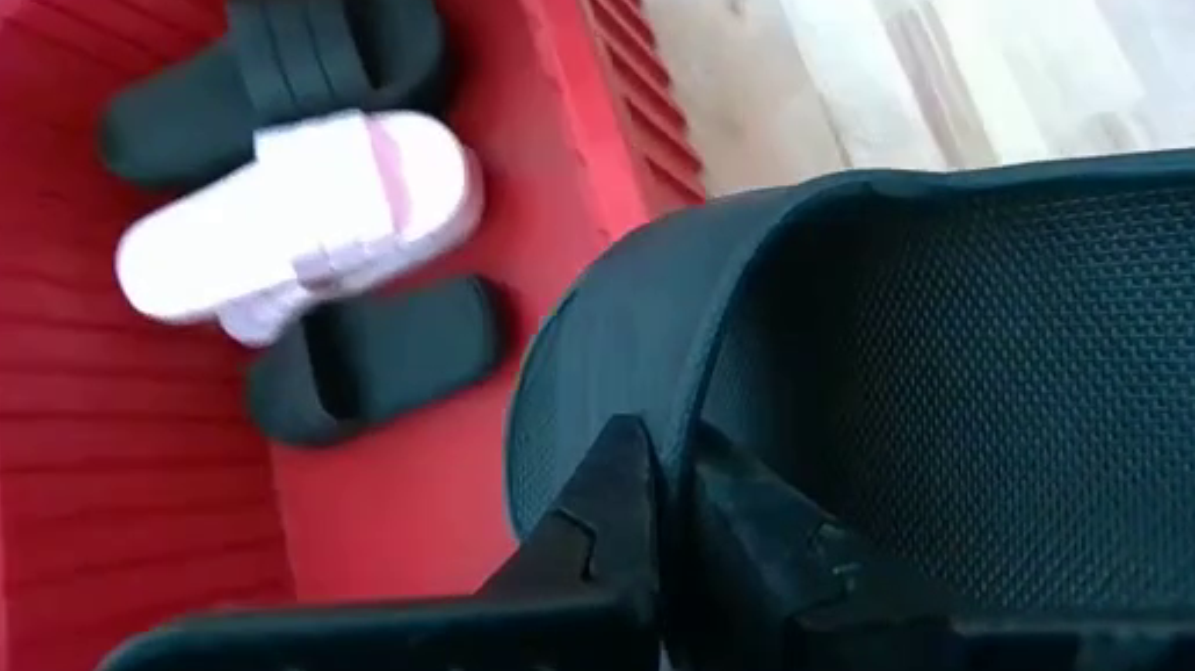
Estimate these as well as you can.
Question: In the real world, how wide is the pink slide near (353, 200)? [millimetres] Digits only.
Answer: 114

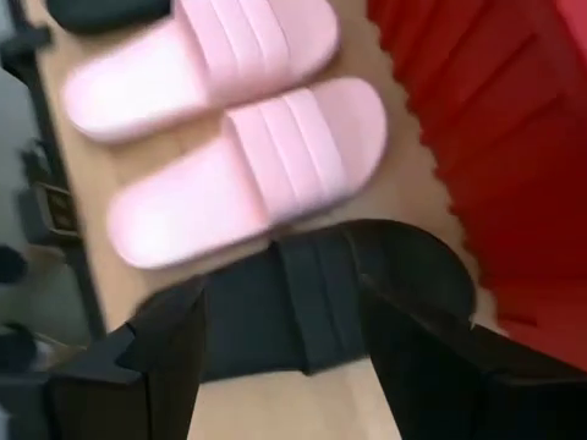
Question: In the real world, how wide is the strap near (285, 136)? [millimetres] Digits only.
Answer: 62

